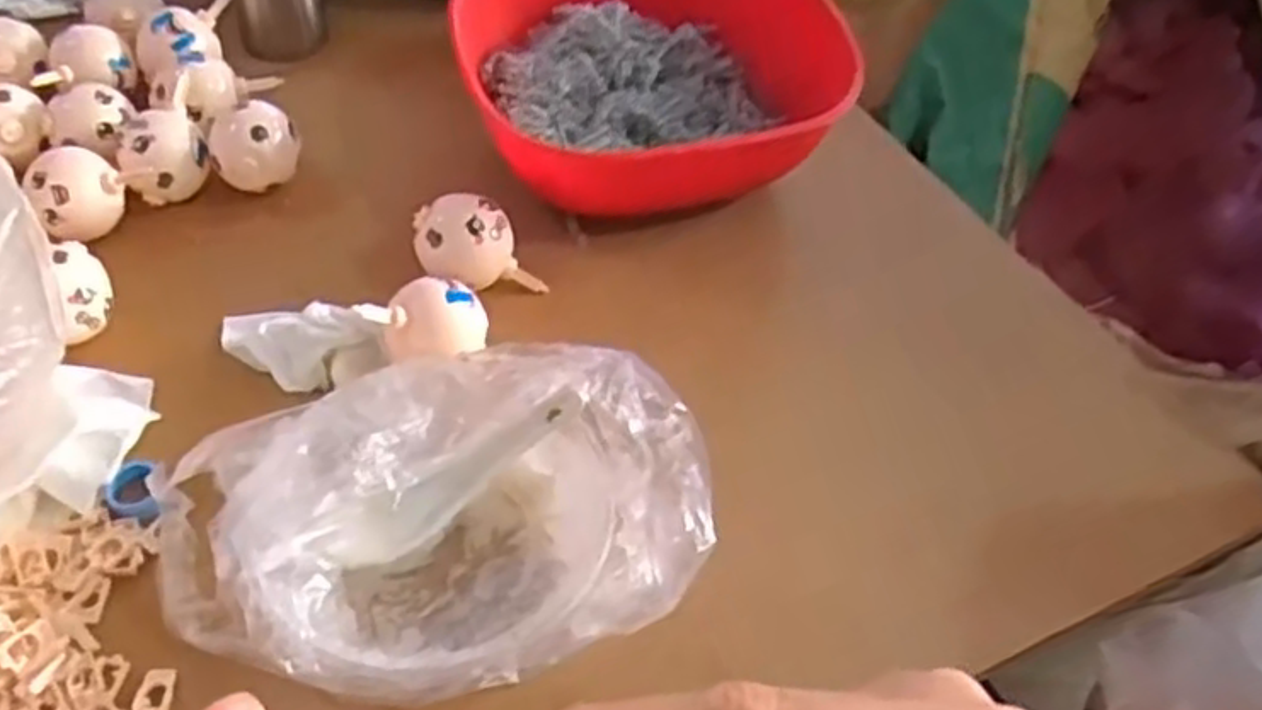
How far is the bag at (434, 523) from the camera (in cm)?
42.5
